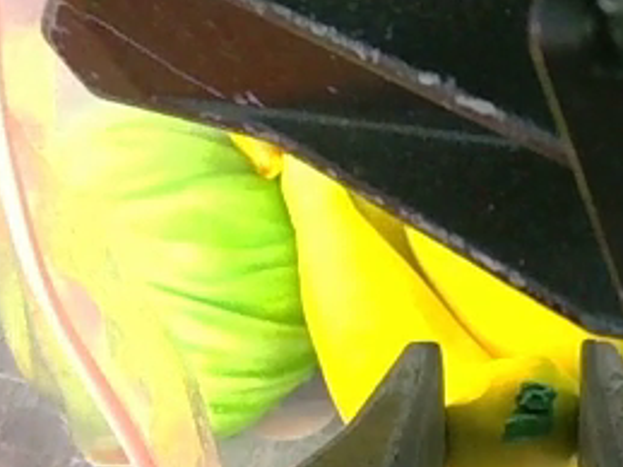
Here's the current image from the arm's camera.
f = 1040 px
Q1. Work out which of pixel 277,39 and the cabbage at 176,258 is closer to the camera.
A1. pixel 277,39

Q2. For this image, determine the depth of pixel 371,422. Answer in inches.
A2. 4.2 in

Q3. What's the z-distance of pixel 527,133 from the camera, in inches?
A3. 3.0 in

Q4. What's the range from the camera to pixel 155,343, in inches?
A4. 10.7 in

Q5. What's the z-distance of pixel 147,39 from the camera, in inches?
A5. 4.3 in

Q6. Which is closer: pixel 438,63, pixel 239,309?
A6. pixel 438,63

